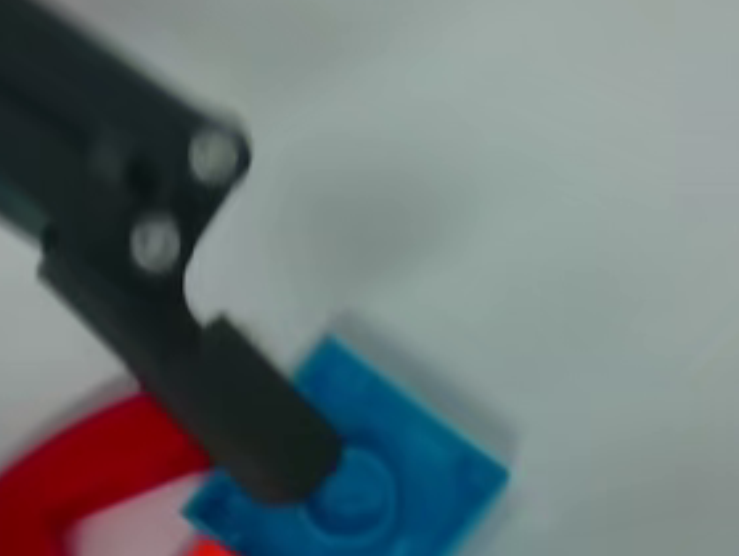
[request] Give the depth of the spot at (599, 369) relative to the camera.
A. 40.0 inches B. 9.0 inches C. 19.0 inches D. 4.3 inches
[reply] B
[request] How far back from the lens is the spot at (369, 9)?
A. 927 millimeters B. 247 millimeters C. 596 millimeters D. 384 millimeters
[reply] B
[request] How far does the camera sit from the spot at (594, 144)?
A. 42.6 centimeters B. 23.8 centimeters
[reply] B
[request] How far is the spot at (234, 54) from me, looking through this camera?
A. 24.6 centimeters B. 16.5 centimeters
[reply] A
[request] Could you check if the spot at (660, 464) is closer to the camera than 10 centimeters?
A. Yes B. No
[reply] B
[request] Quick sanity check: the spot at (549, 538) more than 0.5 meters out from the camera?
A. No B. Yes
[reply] A
